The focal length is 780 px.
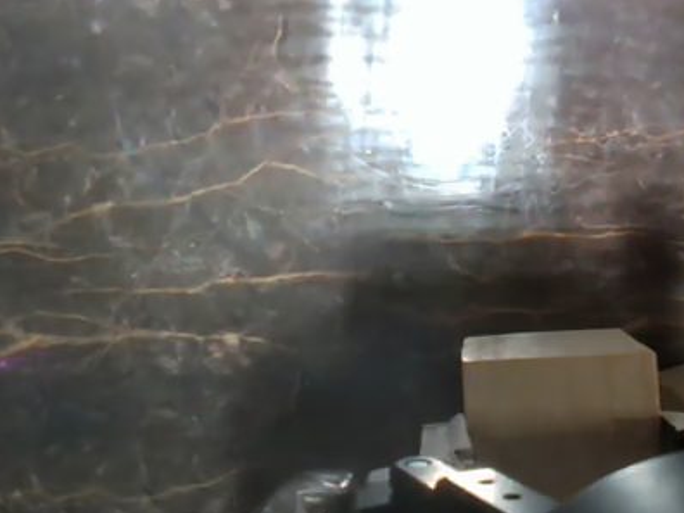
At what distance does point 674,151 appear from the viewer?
1.027 ft

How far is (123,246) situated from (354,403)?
11.7 cm

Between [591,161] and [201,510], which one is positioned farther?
[201,510]

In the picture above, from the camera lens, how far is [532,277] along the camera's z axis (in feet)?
1.066

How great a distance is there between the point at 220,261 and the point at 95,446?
9.7 cm

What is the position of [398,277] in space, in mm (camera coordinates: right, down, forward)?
(24, 9, 330)

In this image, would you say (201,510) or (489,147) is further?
(201,510)

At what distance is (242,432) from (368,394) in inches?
2.24

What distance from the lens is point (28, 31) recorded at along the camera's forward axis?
330 mm

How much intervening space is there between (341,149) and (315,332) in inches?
3.08

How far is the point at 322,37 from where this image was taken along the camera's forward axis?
1.049ft

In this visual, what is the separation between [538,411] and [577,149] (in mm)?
168

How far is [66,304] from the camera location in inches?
13.50

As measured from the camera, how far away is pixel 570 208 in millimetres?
320

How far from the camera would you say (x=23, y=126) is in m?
0.335

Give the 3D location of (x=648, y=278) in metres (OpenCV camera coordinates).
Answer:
(0.130, 0.010, 0.321)

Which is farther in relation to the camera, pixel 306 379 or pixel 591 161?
pixel 306 379

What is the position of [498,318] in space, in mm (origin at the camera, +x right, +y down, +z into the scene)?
(67, 27, 328)

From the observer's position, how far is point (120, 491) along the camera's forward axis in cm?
35.2

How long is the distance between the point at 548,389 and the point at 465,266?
5.93 inches

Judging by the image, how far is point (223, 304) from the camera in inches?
13.29
